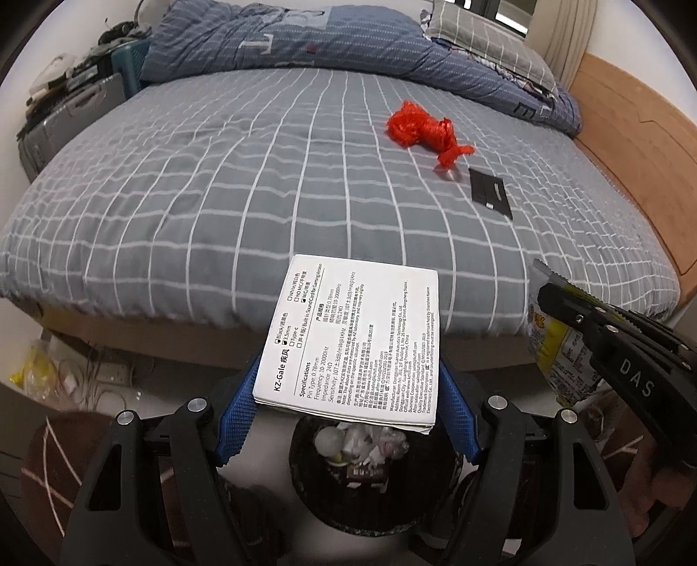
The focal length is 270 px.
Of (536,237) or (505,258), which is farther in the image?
(536,237)

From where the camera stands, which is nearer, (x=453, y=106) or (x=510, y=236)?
(x=510, y=236)

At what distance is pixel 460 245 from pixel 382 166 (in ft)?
0.481

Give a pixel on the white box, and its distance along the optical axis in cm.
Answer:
[355,335], 10.2 cm

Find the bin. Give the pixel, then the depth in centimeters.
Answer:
(305, 483), 31.8 centimeters

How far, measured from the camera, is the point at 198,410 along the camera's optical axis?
0.068 meters

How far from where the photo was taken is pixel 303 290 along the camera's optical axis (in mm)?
114

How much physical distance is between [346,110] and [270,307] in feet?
1.382

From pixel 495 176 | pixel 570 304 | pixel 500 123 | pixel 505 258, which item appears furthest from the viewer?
pixel 500 123

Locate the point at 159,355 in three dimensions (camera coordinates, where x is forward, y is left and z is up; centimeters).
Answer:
(38.8, 33.8, -12.7)

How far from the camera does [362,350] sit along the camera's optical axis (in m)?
0.099

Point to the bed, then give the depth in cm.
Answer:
(244,205), 23.0 cm

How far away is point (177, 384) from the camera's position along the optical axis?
1.918 ft

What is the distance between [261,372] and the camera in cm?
9.4

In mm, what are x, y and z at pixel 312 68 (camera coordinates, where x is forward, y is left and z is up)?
(735, 120, 795)

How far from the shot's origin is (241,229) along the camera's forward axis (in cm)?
21.9

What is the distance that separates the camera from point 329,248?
0.224 m

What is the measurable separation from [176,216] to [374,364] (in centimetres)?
24.1

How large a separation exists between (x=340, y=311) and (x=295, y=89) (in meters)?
0.657

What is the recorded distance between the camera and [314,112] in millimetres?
408
